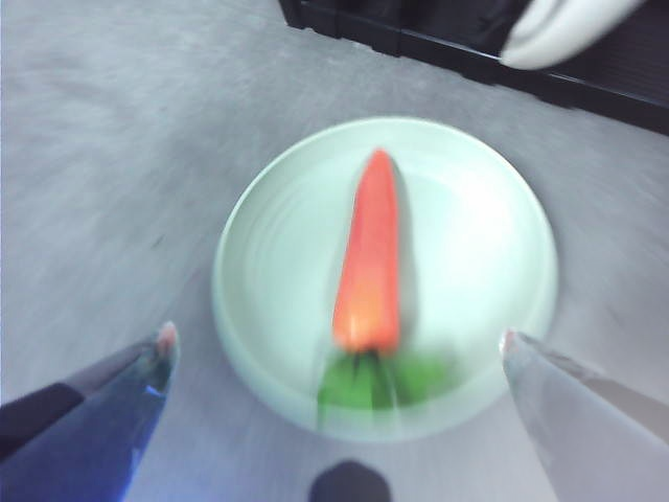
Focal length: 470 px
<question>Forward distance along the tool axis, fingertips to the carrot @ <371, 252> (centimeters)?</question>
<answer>13.3</answer>
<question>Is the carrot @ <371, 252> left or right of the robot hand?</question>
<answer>right</answer>
